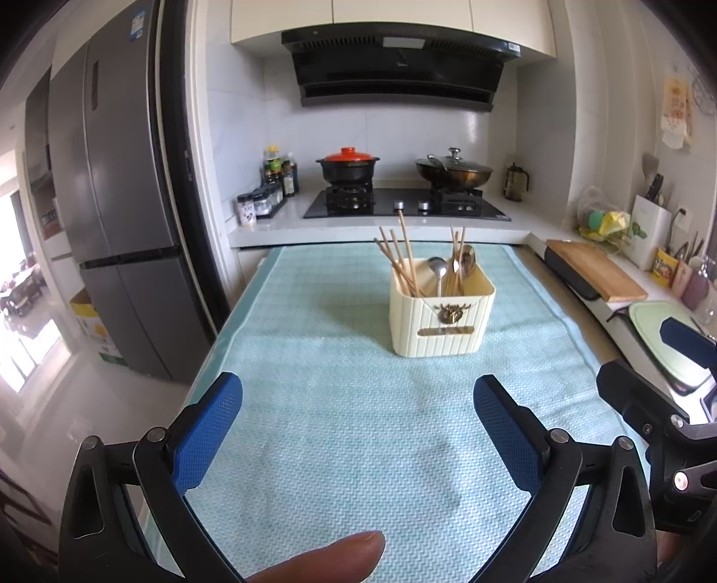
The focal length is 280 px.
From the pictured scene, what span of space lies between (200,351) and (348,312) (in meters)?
0.869

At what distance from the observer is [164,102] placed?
51.9 centimetres

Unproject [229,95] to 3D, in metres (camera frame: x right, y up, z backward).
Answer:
(-0.450, 0.711, -0.711)

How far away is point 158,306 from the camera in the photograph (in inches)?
37.60

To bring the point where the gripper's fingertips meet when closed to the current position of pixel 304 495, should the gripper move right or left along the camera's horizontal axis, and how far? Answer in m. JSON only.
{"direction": "left", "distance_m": 0.063}

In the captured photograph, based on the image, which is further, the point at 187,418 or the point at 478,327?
the point at 478,327

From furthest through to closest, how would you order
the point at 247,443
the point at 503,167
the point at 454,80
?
the point at 503,167
the point at 454,80
the point at 247,443

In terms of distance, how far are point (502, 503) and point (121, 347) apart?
1.815m

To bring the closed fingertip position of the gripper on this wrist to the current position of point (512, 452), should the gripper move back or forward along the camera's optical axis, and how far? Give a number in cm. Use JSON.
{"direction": "back", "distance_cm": 6.0}

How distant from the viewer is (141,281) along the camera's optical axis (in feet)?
2.919

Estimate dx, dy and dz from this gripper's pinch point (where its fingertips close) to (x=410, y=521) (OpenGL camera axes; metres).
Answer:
(0.062, -0.222, -0.105)

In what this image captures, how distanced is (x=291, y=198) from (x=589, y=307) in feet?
3.897

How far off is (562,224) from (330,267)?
91.5 centimetres

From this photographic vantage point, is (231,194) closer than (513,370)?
No

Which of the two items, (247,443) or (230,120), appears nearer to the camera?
(247,443)

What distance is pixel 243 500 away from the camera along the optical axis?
0.256 m

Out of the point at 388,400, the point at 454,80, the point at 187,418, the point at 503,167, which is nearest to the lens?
the point at 187,418

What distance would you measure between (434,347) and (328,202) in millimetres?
757

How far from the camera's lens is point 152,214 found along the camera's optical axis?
737mm

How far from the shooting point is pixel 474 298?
15.27 inches

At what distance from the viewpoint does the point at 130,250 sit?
818 mm

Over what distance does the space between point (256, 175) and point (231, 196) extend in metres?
0.264

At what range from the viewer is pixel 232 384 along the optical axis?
0.331ft

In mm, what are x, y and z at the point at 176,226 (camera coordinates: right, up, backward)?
(-600, 234, -761)

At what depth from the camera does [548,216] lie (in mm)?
943

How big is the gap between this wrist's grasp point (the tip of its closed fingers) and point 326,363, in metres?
0.341

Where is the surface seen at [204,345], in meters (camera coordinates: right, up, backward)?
(-0.656, -0.211, -1.054)
